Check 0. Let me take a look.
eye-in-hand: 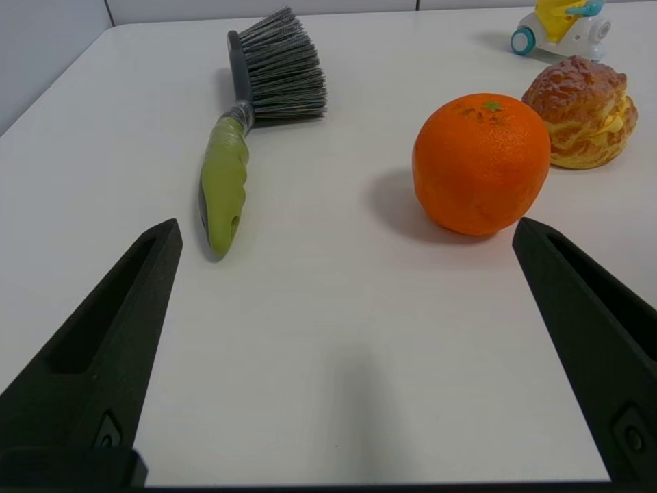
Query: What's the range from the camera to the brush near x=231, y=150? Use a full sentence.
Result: Seen from the camera, the brush near x=231, y=150 lies at a depth of 0.292 m.
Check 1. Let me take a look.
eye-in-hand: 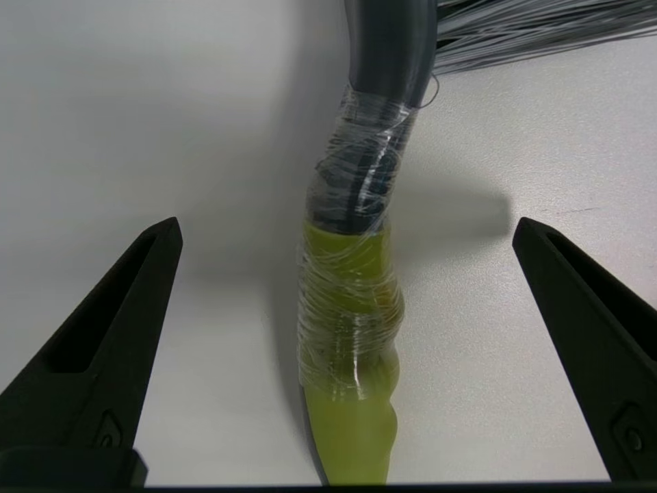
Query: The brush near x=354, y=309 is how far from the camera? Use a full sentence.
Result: Measured from the camera, the brush near x=354, y=309 is 0.107 m away.
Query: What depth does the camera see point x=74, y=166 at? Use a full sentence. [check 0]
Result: From the lens, point x=74, y=166 is about 0.342 m away.
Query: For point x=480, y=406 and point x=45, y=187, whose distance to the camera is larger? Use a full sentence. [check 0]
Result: When point x=480, y=406 and point x=45, y=187 are compared by camera distance, the farther is point x=45, y=187.
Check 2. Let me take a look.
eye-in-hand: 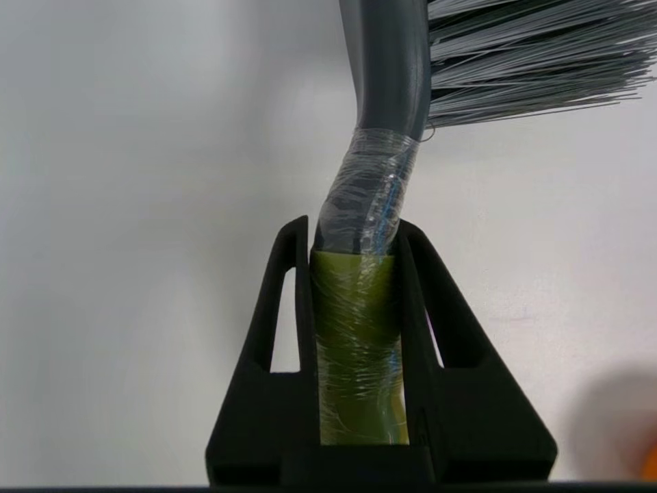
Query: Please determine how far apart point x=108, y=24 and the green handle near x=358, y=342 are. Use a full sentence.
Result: Point x=108, y=24 and the green handle near x=358, y=342 are 0.206 m apart.
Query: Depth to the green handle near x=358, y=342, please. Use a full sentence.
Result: In this image, the depth of the green handle near x=358, y=342 is roughly 0.101 m.
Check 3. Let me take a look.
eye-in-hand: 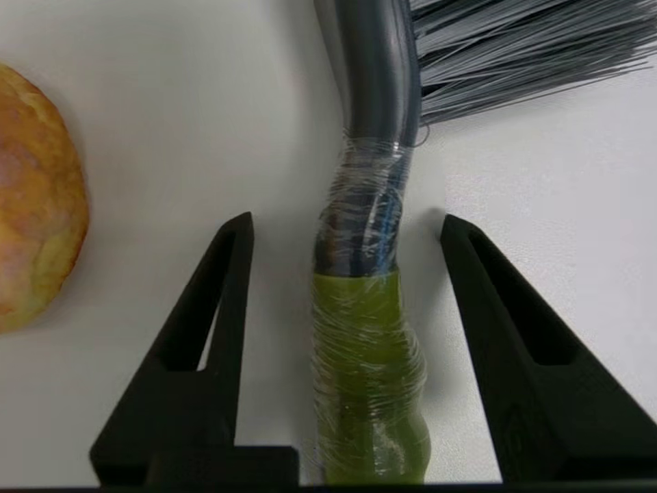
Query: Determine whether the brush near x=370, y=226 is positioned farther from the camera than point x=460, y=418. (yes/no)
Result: No
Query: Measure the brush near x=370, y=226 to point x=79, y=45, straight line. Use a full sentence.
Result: The brush near x=370, y=226 and point x=79, y=45 are 0.098 m apart.
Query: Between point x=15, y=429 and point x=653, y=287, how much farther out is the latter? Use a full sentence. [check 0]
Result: Along the optical axis, point x=653, y=287 is offset behind point x=15, y=429 by 0.171 m.
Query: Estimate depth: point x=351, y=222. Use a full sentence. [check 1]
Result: The distance between the camera and point x=351, y=222 comes out to 0.100 m.
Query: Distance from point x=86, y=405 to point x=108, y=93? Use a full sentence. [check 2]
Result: Between point x=108, y=93 and point x=86, y=405, the distance is 0.163 m.
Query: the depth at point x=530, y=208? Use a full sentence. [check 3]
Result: Point x=530, y=208 appears at a camera distance of 0.131 m.
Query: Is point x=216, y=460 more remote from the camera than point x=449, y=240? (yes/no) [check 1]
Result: Yes
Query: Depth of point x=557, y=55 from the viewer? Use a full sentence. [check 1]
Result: The photo places point x=557, y=55 at a depth of 0.121 m.
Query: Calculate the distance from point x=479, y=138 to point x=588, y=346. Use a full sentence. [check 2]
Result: The straight-line distance between point x=479, y=138 and point x=588, y=346 is 0.115 m.
